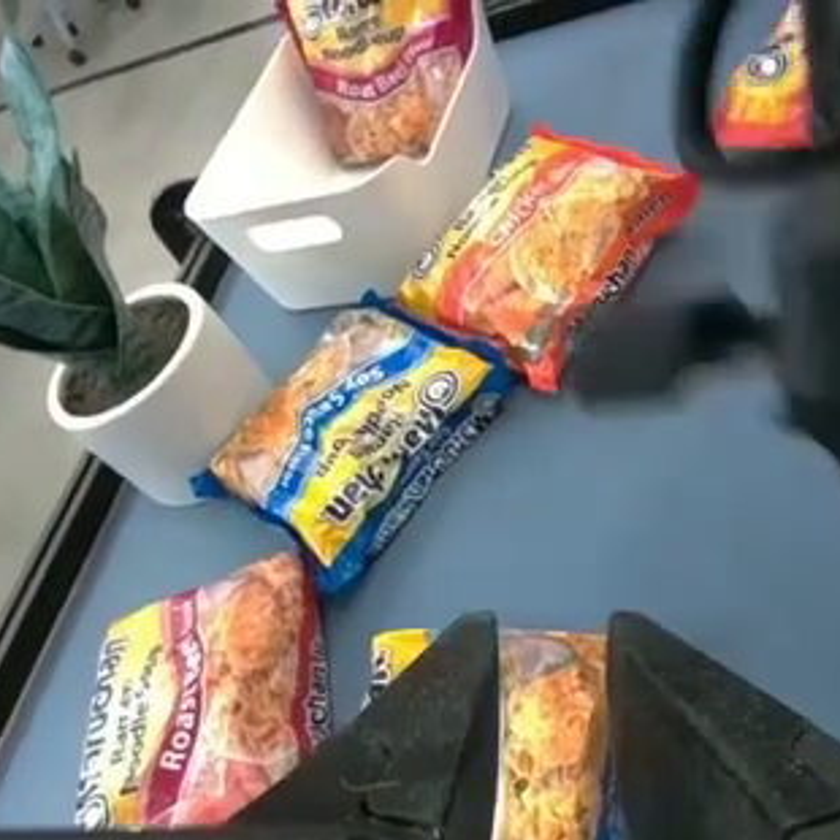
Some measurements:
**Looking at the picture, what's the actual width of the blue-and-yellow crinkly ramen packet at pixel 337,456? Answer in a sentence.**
I'd estimate 11 cm.

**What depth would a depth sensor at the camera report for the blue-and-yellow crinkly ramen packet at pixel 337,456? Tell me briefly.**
Around 40 cm.

